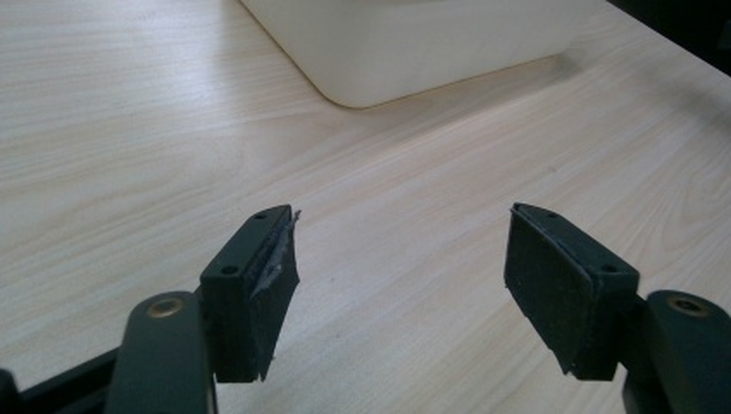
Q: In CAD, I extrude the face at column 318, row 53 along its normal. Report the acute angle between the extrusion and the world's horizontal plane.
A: 4°.
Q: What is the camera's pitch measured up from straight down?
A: 39°.
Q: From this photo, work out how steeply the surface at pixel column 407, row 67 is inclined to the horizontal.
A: 86°.
